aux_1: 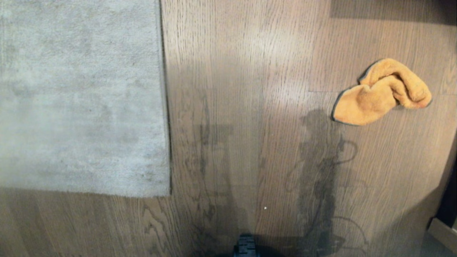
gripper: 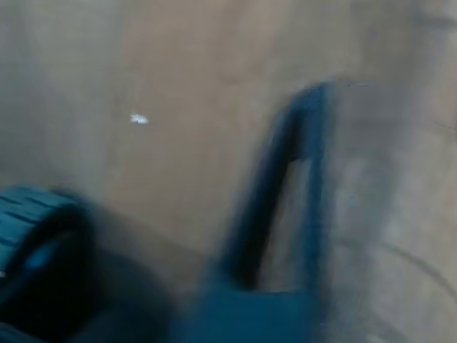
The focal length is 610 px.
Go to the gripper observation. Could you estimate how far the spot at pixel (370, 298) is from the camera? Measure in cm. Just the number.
52.4
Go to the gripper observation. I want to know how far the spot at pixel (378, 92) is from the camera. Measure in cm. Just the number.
43.8
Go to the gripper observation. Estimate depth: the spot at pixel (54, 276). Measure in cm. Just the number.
56.4
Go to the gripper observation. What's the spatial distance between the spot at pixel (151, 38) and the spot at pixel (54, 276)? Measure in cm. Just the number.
22.3
